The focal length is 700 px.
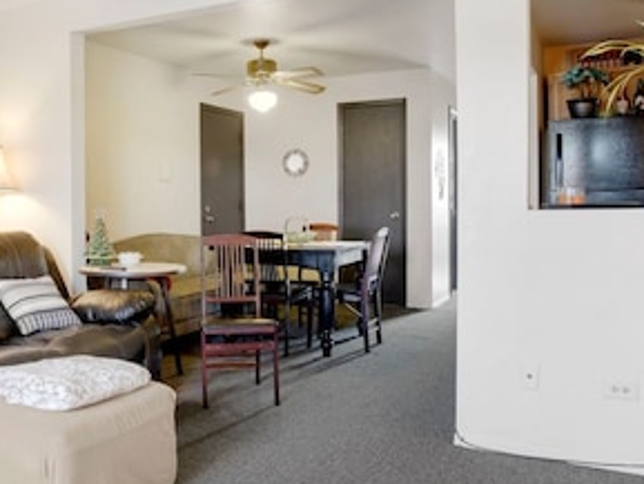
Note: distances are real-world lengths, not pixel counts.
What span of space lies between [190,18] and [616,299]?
3047 millimetres

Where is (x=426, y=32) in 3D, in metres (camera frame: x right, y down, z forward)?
(0.81, -1.69, 5.67)

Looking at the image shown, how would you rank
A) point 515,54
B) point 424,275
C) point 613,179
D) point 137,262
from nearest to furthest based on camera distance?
point 515,54 < point 137,262 < point 613,179 < point 424,275

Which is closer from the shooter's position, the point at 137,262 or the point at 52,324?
the point at 52,324

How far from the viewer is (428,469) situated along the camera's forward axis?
132 inches

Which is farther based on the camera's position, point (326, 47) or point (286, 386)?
point (326, 47)

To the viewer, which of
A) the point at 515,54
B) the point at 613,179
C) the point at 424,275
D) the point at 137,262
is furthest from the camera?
the point at 424,275

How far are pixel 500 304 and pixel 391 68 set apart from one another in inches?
171

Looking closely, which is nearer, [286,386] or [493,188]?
[493,188]

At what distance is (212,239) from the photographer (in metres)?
4.49

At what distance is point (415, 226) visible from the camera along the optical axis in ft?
24.9

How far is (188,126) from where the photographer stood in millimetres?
6868

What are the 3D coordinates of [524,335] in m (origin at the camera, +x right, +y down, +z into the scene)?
(0.91, 0.42, 3.52)

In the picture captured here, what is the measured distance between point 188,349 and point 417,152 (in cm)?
335

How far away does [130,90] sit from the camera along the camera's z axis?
5930 mm

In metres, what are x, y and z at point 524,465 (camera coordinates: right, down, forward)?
(0.87, 0.98, 3.46)

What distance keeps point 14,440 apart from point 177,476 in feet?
2.82

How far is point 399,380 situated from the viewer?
480cm

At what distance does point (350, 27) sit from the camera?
542 centimetres

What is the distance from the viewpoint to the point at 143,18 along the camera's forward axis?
420cm

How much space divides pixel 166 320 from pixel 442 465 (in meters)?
2.21

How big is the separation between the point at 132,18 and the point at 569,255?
2.84 m

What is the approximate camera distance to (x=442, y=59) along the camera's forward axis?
677 cm
